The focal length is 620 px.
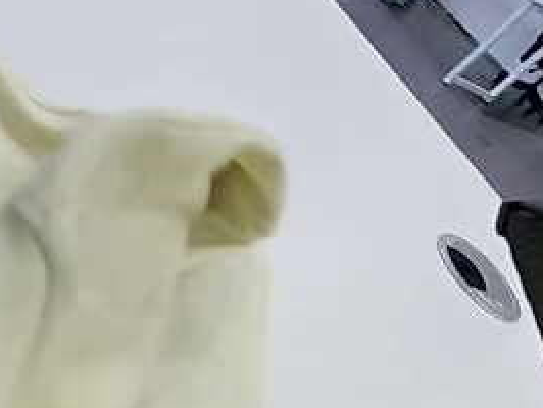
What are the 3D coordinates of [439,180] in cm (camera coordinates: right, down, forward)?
(11.1, -1.6, 42.6)

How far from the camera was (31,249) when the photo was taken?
0.134 m

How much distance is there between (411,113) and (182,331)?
0.357m

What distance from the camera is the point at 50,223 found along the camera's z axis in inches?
5.53

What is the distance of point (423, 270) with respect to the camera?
31.9cm

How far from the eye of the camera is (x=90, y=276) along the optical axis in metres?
0.142

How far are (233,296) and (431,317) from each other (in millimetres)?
126

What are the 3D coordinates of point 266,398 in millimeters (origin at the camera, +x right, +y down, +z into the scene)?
(-2, 58, 188)

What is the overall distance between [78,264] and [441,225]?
0.898 ft

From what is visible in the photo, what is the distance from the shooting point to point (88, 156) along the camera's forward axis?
0.149 meters

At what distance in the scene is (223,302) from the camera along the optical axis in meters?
0.197

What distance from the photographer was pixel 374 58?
542 mm

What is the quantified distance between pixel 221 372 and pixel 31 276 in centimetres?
7.0

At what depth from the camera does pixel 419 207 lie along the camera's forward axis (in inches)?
14.67

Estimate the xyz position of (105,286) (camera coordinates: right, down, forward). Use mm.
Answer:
(-40, 20, 144)

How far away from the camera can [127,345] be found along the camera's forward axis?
14.7 cm

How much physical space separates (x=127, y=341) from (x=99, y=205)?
3.4 cm
